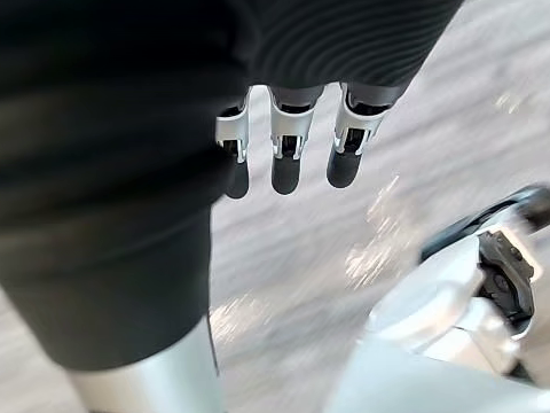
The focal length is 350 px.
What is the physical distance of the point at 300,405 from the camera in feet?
1.643

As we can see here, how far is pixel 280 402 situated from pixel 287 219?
0.922ft

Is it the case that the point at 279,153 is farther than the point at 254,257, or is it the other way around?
the point at 254,257

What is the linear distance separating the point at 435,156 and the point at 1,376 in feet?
2.915

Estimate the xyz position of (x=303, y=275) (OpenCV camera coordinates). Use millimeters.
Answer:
(46, 112, 557)

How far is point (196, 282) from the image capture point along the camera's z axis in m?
0.062

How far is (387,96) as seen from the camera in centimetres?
12.6

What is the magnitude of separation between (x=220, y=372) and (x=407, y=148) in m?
0.470

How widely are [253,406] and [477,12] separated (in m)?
0.749

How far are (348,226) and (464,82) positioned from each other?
0.305 m

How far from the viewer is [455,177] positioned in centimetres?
54.8

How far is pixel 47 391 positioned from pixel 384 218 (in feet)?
2.200

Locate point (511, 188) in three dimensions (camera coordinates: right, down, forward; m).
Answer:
(0.348, -0.026, 0.526)

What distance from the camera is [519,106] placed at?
0.559 m

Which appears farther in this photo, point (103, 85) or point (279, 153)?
point (279, 153)

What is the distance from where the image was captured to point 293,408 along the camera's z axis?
1.646ft

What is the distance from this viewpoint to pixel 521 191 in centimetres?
50.9

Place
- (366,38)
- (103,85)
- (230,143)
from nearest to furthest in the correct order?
(103,85)
(366,38)
(230,143)

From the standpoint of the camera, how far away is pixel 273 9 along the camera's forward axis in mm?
63

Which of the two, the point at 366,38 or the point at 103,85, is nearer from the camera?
the point at 103,85

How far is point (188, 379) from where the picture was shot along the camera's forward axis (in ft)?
0.203

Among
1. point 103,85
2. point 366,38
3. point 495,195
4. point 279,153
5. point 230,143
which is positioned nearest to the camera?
point 103,85

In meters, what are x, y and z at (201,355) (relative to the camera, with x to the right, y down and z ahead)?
(-0.014, 0.028, 0.065)
